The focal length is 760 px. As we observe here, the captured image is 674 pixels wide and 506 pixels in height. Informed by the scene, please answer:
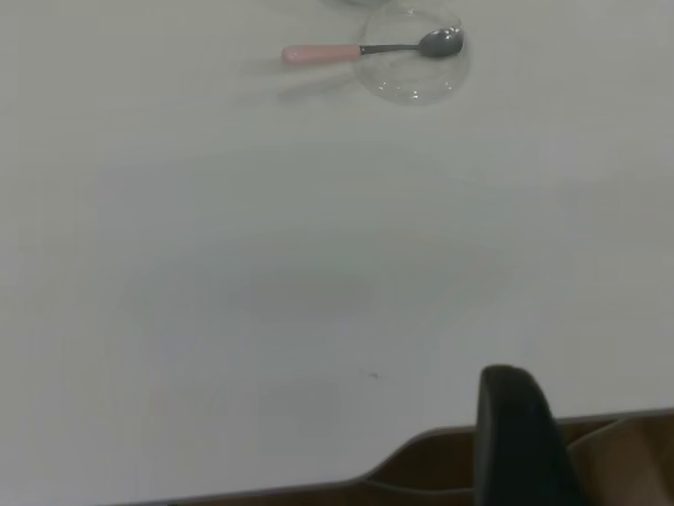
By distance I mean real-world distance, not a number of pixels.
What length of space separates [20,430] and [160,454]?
0.084 m

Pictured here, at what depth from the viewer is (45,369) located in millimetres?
473

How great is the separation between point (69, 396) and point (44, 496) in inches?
2.27

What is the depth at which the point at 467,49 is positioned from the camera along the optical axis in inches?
22.69

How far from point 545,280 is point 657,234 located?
0.085 m

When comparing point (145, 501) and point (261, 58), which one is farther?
point (261, 58)

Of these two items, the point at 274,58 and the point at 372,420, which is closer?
the point at 372,420

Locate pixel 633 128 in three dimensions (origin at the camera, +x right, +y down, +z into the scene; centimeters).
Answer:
(21.2, -9.0, 55.0)

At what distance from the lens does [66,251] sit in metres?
0.505

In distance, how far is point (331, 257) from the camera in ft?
1.662

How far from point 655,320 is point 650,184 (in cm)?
10.0

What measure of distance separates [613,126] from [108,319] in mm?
373

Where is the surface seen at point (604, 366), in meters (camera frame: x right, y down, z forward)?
(0.167, 0.071, 0.479)

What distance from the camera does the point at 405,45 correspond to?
0.574 metres

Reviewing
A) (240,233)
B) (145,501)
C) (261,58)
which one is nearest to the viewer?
(145,501)

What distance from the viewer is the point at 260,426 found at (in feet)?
1.512

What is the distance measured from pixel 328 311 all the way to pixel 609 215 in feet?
0.669

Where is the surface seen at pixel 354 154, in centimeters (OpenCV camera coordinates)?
(1.2, -7.0, 54.0)

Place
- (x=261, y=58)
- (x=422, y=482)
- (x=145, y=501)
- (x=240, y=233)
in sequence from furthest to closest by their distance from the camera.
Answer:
(x=422, y=482)
(x=261, y=58)
(x=240, y=233)
(x=145, y=501)

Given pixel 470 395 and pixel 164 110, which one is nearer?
pixel 470 395

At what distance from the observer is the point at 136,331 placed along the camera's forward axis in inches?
19.03

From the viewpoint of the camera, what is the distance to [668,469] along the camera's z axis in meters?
1.265

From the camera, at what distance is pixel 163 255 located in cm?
50.5
